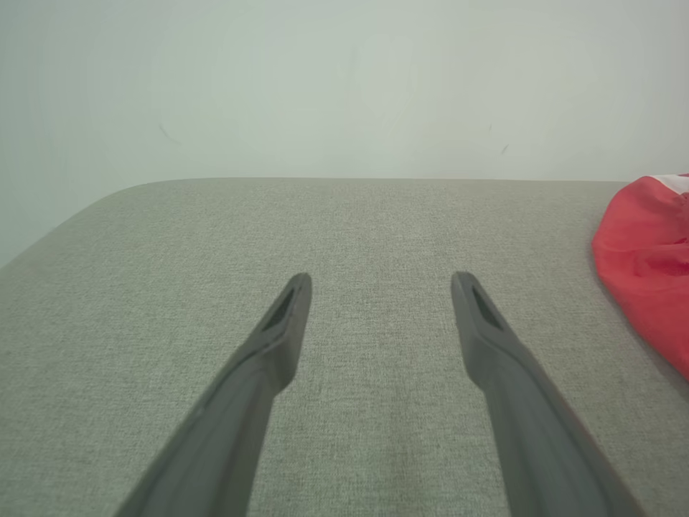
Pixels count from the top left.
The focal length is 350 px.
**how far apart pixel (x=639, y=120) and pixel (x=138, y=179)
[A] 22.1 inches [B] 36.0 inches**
B

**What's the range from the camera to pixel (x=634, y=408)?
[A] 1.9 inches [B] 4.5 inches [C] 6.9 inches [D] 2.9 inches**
C

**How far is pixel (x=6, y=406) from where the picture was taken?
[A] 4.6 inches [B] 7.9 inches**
B

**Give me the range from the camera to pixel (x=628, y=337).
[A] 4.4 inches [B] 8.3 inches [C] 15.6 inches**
B

